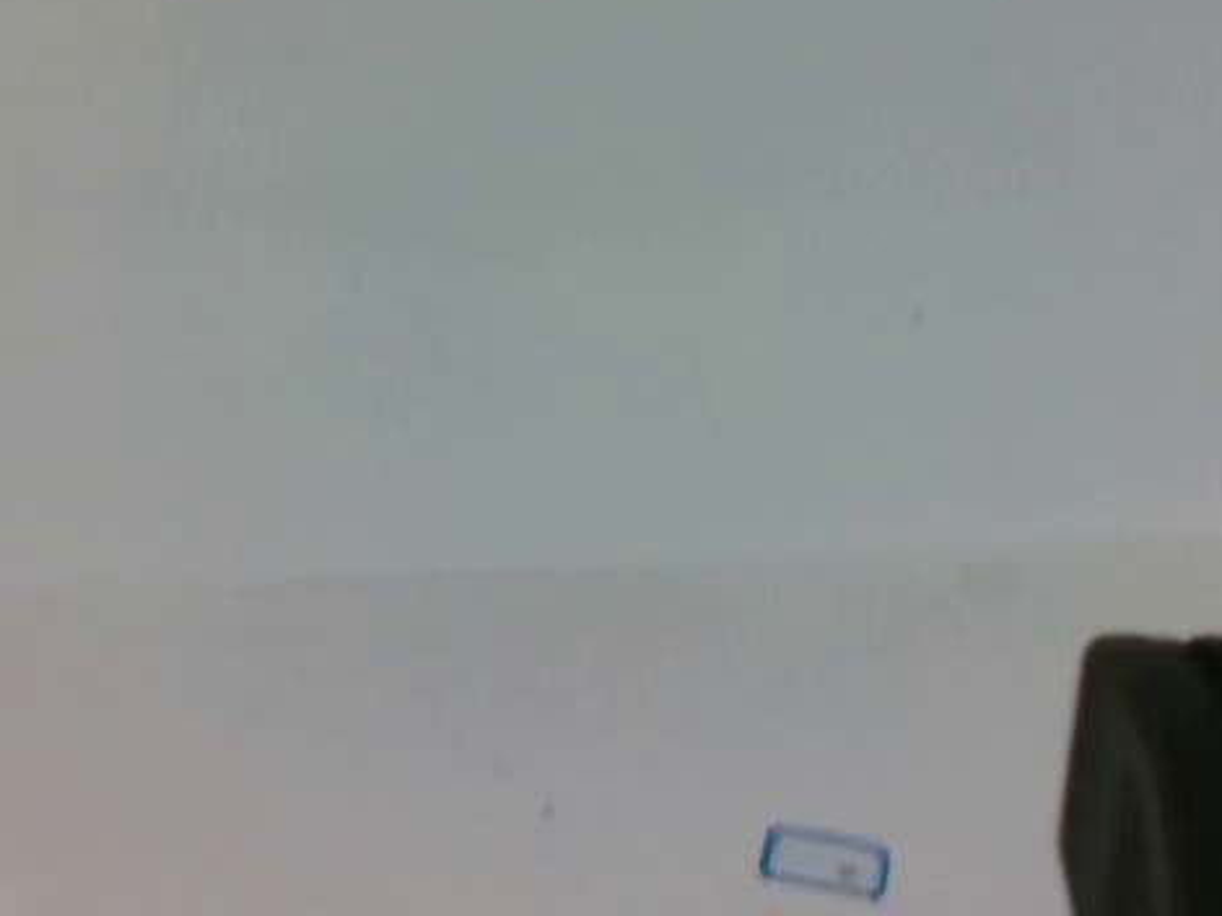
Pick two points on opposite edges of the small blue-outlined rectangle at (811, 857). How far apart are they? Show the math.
Physical size ≈ 3.7 cm
Endpoints: (764, 848), (889, 874)
Size in pixels = √((889 − 764)² + (874 − 848)²) = 128 px
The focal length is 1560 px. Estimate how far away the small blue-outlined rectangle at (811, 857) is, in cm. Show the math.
Distance from the camera = focal length × physical size / size in pixels = 1560 × 3.7 / 128 = 45.1 cm
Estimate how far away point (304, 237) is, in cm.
56.8
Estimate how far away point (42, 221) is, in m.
0.555
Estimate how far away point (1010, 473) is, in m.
0.628
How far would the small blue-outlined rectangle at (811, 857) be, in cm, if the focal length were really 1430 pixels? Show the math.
Distance from the camera = focal length × physical size / size in pixels = 1430 × 3.7 / 128 = 41.3 cm
